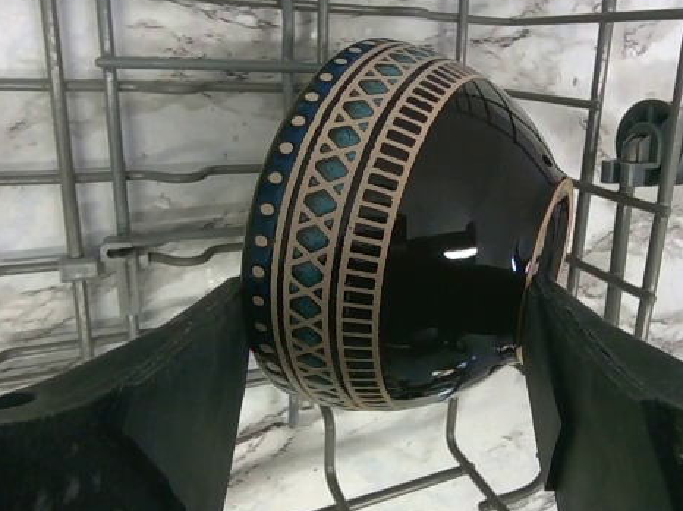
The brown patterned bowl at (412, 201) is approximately 6.8 cm in width.
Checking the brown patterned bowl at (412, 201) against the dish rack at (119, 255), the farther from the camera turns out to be the dish rack.
